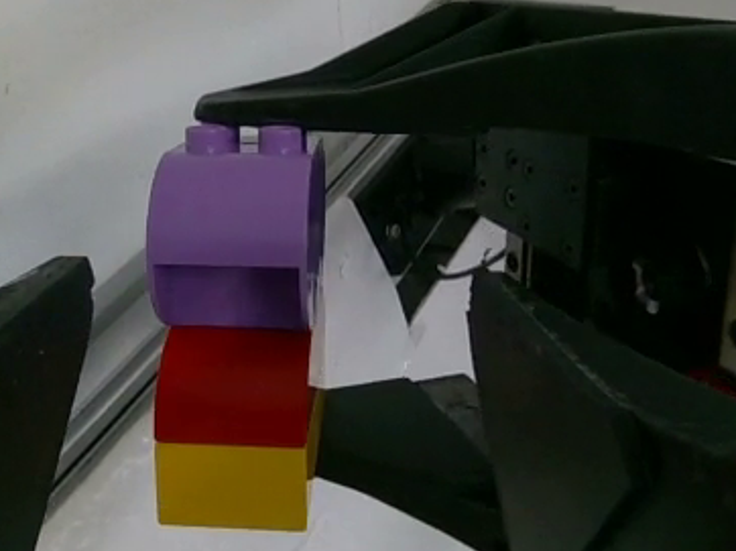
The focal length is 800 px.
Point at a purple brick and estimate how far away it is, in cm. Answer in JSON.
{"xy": [236, 214], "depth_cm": 15.9}
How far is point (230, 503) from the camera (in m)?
0.165
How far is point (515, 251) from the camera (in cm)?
22.2
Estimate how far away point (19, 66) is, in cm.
40.3
